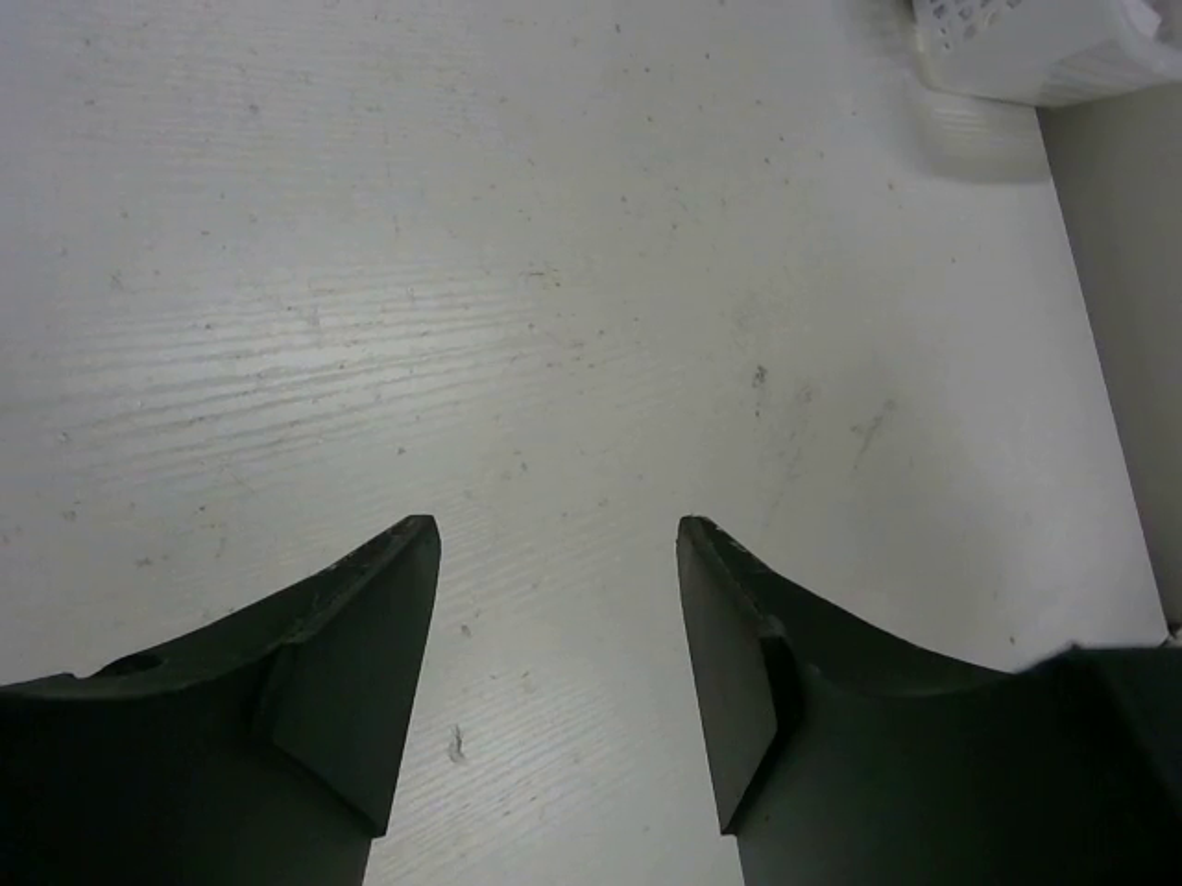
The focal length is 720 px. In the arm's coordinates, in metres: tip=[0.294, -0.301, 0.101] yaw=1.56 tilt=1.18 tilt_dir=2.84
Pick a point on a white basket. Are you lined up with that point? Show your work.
White basket: at (1048, 54)
Where the gripper would land if lowered vertically: (398, 556)
Error right in the image ~ 0.325 m
Error up in the image ~ 0.281 m
Image right, in the arm's axes = (cos(yaw), sin(yaw)) = (cos(1.56), sin(1.56)) = (0.011, 1.000)
Image up, in the arm's axes = (-sin(yaw), cos(yaw)) = (-1.000, 0.011)
Move = error right * image right + error up * image up = 0.325 * (0.011, 1.000) + 0.281 * (-1.000, 0.011) = (-0.277, 0.328) m
Goal = tip + move = (0.294, -0.301) + (-0.277, 0.328) = (0.017, 0.027) m
Distance to move = sqrt((-0.277)**2 + 0.328**2) = 0.429 m
Lined up (within 0.02 m)? 0.429 >= 0.02, so no
